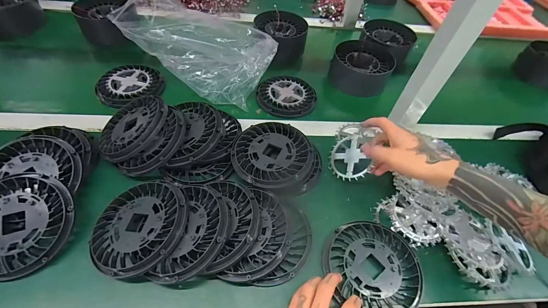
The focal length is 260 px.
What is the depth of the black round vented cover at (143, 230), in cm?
35.9
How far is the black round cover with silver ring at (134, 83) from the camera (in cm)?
56.7
